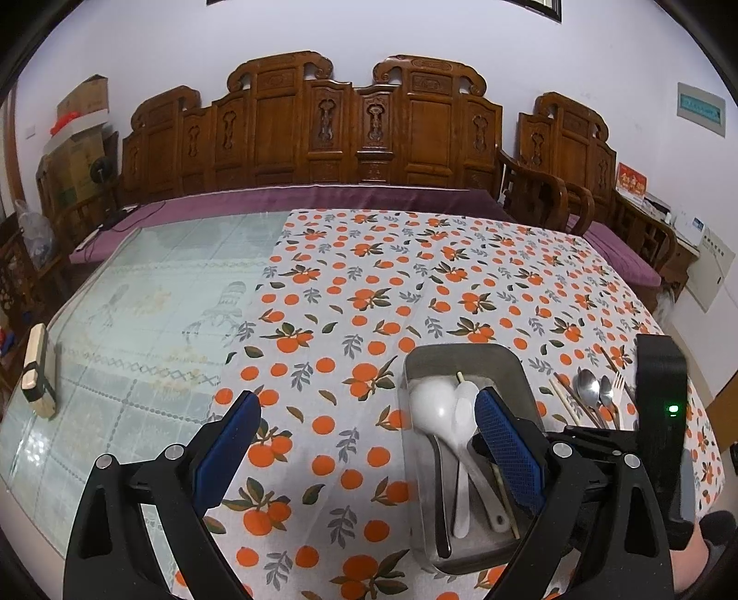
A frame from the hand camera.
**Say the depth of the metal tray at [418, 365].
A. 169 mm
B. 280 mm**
B

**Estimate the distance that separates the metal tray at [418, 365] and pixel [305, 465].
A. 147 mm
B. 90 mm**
A

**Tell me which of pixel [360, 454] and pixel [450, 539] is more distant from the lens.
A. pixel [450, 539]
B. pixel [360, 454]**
B

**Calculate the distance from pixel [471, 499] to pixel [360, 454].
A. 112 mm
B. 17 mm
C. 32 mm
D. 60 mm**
A

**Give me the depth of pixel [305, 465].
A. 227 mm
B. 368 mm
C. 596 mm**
A

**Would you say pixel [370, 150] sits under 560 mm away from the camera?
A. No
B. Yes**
A

